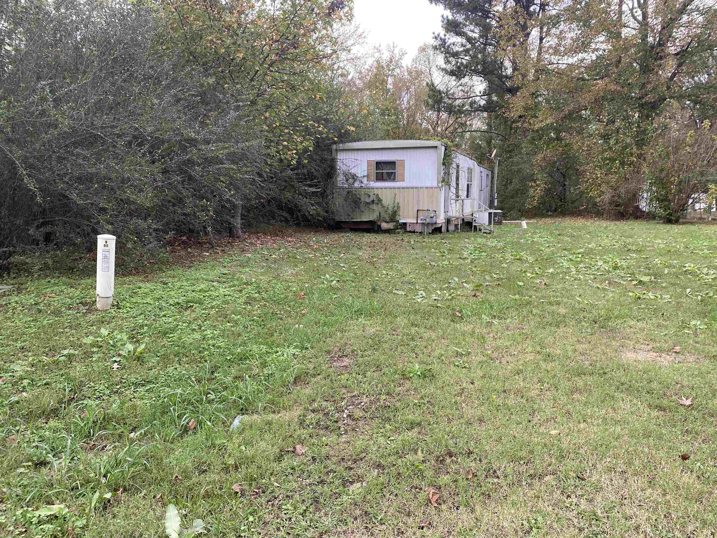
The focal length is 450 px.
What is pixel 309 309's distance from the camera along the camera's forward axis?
4.94 metres

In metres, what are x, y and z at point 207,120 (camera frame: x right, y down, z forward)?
(-2.67, -2.62, 7.92)

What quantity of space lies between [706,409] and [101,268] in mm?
5225

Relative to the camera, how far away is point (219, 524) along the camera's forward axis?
6.22 feet

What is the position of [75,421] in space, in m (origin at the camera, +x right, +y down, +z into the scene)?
(-1.67, 0.90, 2.64)

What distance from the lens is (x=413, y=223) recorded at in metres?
13.7

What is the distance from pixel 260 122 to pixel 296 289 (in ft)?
17.1

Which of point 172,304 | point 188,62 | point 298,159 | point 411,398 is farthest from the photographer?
point 298,159

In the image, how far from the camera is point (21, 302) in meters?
4.79

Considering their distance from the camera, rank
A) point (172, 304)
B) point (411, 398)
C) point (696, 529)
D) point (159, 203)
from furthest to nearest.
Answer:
1. point (159, 203)
2. point (172, 304)
3. point (411, 398)
4. point (696, 529)

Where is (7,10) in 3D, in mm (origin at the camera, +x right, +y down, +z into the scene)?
(-4493, -3299, 5730)

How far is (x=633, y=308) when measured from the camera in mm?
4941

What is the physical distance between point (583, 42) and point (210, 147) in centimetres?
2024

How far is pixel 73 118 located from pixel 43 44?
1370 millimetres

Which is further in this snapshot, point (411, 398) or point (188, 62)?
point (188, 62)

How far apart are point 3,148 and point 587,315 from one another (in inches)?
267

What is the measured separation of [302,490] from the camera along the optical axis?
2.13 m

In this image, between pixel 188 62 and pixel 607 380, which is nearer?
pixel 607 380

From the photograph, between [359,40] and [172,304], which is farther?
[359,40]

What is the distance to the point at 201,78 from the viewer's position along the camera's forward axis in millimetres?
8078

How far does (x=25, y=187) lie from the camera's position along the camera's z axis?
5859 millimetres

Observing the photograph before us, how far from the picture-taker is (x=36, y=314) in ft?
14.5

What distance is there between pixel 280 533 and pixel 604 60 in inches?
934
